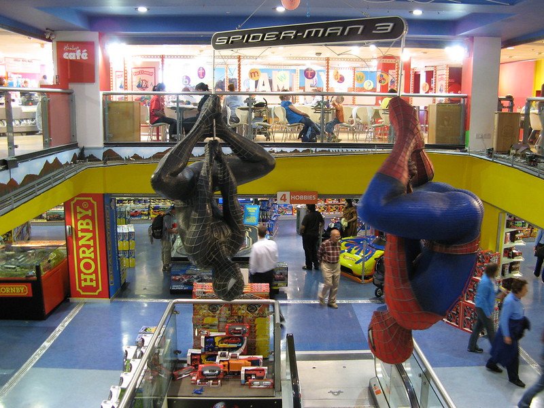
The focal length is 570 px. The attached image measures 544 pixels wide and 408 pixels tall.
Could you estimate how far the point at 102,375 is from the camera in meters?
8.03

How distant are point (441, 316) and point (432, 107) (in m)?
7.89

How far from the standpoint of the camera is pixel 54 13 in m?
10.1

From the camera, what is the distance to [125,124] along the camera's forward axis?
10.1 metres

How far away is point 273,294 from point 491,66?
645cm

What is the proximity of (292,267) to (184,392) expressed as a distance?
22.0 feet

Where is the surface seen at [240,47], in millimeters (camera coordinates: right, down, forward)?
(-191, -947, 3420)

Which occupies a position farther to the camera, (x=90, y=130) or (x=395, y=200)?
(x=90, y=130)

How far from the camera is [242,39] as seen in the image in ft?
11.1

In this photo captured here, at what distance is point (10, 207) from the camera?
6.80 meters

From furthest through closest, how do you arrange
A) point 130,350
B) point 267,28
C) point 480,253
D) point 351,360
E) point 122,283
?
point 122,283, point 480,253, point 351,360, point 130,350, point 267,28

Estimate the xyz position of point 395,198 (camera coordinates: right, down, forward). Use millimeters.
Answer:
(553, -23, 2537)

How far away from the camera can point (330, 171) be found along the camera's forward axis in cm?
962

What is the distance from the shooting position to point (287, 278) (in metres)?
12.1

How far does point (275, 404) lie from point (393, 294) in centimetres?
431

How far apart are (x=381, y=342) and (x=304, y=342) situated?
6.27m

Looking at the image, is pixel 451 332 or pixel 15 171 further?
pixel 451 332

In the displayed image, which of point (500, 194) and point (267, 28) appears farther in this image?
point (500, 194)

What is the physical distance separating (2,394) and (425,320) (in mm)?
6746

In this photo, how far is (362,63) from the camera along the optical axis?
17359mm

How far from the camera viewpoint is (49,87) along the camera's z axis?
10.5 m

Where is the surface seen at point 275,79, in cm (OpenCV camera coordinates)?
(12, -389, 1772)

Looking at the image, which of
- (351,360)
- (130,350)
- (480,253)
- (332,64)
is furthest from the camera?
(332,64)
